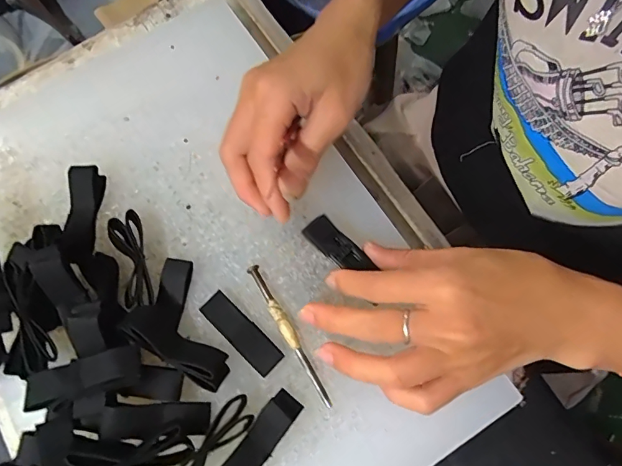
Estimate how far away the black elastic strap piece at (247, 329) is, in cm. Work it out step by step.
Edge pixels: (209, 299), (275, 366)
Actual size across the line of sight ≈ 5.7 cm
Apparent size = sqrt((275 - 209)^2 + (366 - 299)^2) = 94 px
Focal length ≈ 440 px
Distance = focal length * actual size / apparent size = 440 * 5.7 / 94 = 26.7 cm
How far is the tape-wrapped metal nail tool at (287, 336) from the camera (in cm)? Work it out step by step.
Edge pixels: (251, 265), (330, 407)
Actual size across the line of sight ≈ 9.8 cm
Apparent size = sqrt((330 - 251)^2 + (407 - 265)^2) = 162 px
Distance = focal length * actual size / apparent size = 440 * 9.8 / 162 = 26.6 cm
